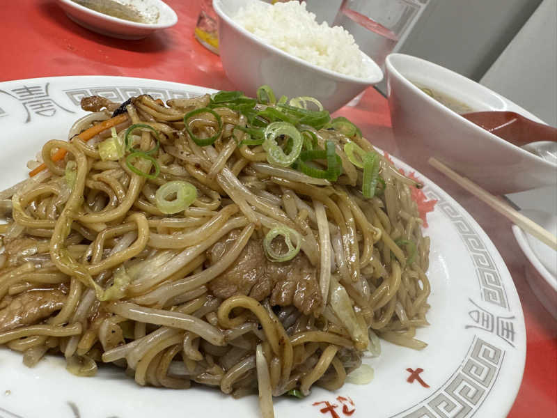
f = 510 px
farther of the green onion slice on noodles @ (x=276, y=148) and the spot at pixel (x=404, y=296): The spot at pixel (x=404, y=296).
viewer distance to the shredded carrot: 9.0 inches.
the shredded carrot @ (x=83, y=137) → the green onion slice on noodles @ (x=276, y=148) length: 3.4 inches.
